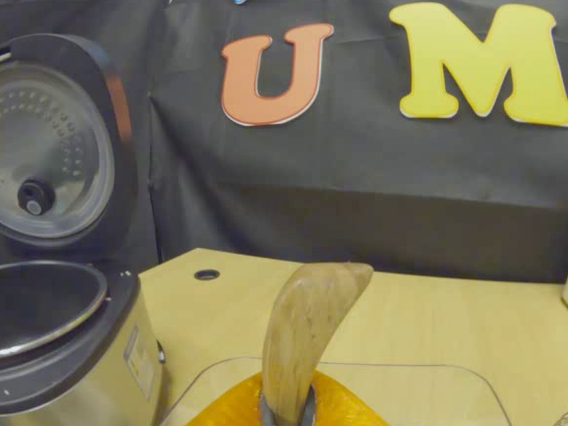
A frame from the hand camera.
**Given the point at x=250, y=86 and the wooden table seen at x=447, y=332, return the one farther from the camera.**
As for the point at x=250, y=86 and the wooden table seen at x=447, y=332, the farther away is the point at x=250, y=86.

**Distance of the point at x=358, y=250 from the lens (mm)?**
The estimated depth of the point at x=358, y=250 from the camera is 696 millimetres.

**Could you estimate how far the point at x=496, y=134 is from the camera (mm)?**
The camera's distance to the point at x=496, y=134 comes out to 490 millimetres.

